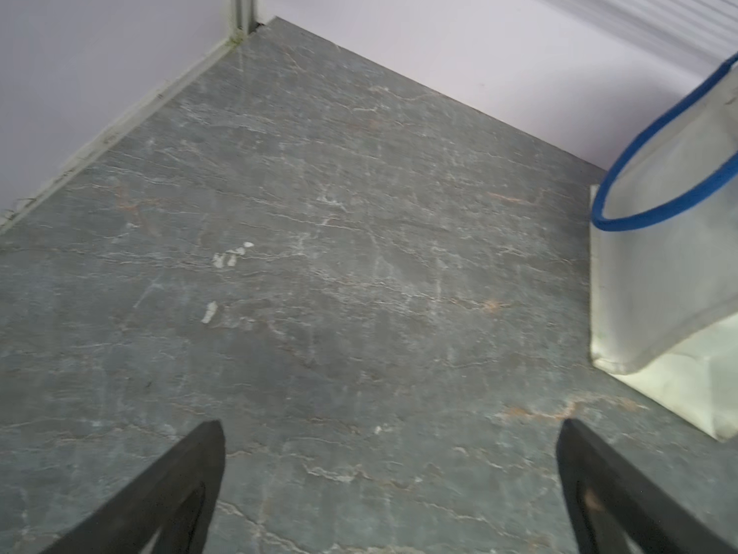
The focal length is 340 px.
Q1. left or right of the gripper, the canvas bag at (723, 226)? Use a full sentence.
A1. The lateral correction needed for the canvas bag is to the right.

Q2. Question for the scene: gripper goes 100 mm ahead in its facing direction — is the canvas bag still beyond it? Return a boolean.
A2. true

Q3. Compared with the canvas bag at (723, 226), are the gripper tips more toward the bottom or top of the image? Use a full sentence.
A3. The gripper tips are closer to the bottom edge than the canvas bag at (723, 226).

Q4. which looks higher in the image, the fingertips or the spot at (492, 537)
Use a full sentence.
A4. The fingertips are higher in the image.

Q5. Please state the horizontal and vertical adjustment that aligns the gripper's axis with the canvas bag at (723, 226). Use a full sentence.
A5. Aligning the claw with the canvas bag at (723, 226) in the end effector's frame takes 285 mm to the right and 20 mm down.

